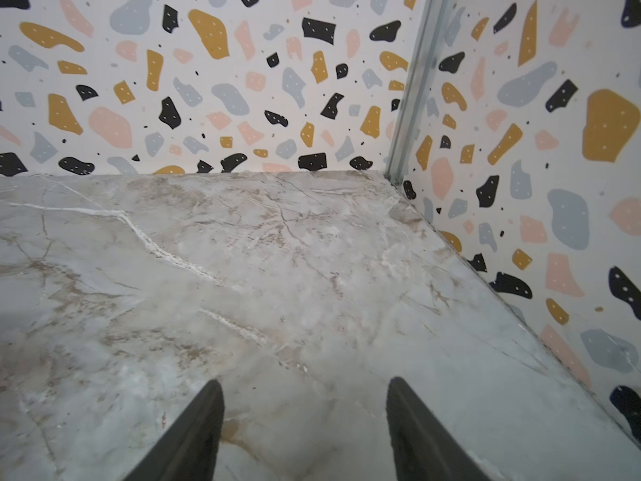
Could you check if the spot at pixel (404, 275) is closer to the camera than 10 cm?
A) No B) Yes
A
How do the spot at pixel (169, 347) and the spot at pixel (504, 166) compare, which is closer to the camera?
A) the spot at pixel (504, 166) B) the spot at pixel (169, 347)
B
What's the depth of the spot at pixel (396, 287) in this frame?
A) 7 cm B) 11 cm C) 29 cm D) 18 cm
C
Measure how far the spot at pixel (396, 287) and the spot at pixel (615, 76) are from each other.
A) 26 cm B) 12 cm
A
